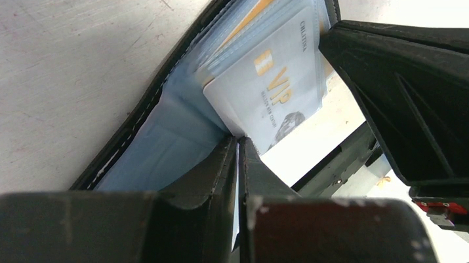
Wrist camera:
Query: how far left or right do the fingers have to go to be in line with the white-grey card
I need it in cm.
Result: right 1.3
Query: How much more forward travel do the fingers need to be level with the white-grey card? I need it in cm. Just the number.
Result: 1.0
